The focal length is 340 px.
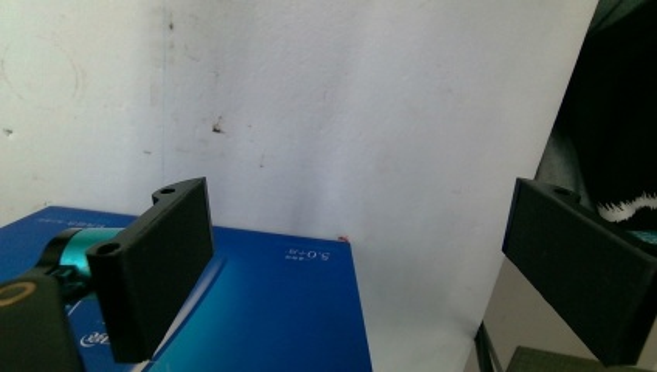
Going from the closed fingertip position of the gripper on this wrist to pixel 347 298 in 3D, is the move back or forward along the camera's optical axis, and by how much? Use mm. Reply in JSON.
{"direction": "forward", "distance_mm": 101}

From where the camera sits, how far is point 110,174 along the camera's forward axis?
265 millimetres

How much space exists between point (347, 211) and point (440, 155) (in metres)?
0.088

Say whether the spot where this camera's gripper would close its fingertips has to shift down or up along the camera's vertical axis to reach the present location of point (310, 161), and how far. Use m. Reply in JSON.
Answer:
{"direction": "up", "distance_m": 0.027}

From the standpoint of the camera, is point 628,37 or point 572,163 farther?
point 572,163

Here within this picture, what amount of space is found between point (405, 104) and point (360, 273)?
5.95 inches

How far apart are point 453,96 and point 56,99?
0.296 meters

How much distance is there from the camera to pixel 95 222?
9.97 inches

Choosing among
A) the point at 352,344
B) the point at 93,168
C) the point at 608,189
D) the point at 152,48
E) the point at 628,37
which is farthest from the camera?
the point at 608,189

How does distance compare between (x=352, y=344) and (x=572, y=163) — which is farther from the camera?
(x=572, y=163)

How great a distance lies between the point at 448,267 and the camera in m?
0.305

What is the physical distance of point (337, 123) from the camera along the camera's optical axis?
259 millimetres

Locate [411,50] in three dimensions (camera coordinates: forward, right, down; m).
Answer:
(0.245, 0.060, -0.099)

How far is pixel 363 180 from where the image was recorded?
0.902 feet

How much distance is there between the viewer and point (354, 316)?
199 mm

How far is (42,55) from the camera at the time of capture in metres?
0.236

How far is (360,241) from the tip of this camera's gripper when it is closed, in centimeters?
18.4

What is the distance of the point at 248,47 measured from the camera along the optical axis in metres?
0.239

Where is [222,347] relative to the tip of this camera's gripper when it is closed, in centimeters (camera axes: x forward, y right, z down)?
(4.9, -6.1, 7.1)

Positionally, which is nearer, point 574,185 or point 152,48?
point 152,48

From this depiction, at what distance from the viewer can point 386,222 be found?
0.943 feet

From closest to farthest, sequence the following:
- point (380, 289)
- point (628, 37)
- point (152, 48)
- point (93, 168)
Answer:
point (152, 48) → point (93, 168) → point (380, 289) → point (628, 37)

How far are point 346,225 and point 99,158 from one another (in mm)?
203

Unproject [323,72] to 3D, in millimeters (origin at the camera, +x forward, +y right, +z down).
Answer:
(247, -4, -84)

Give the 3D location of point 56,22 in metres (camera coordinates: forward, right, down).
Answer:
(0.230, -0.187, -0.112)

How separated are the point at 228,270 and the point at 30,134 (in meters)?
0.188
